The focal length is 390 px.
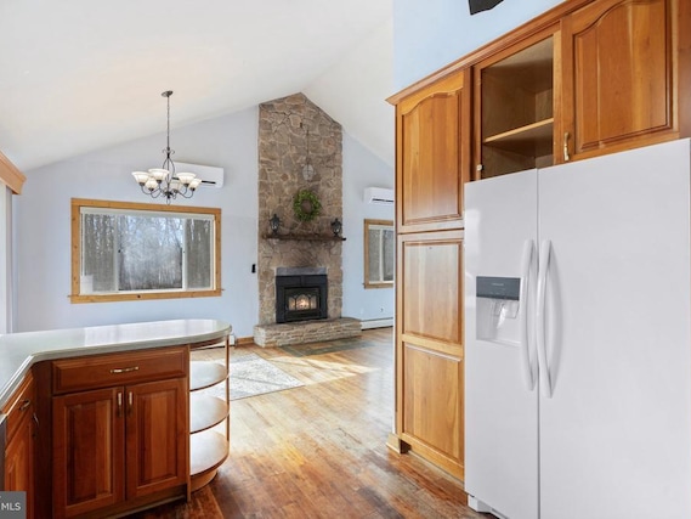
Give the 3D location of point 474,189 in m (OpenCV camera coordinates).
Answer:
(0.68, -0.37, 2.13)

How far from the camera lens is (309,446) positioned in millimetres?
2876

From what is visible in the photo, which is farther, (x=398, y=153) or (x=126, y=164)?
(x=126, y=164)

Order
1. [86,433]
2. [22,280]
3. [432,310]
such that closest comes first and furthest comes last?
1. [86,433]
2. [432,310]
3. [22,280]

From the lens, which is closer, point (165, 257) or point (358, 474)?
point (358, 474)

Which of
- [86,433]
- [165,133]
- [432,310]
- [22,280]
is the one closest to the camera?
[86,433]

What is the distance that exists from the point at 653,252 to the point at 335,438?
240 centimetres

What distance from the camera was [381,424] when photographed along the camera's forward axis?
10.8 feet

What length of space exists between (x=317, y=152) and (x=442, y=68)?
4.72 meters

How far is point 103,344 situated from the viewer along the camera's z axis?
74.6 inches

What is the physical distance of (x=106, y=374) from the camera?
6.19 feet

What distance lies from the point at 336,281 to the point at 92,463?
541 centimetres

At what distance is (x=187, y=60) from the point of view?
3296 mm

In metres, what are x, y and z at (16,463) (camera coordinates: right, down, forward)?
(-1.26, 0.78, 1.46)

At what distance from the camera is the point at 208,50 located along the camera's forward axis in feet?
10.7

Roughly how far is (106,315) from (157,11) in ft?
13.8

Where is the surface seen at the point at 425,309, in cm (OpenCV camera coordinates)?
(51, 32, 255)

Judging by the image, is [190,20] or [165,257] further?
[165,257]

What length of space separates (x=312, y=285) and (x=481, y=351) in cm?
494

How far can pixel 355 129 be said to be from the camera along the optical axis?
23.3ft

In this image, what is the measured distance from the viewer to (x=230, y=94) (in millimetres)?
4823

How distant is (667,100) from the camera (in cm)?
151

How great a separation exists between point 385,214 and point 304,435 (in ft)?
17.8
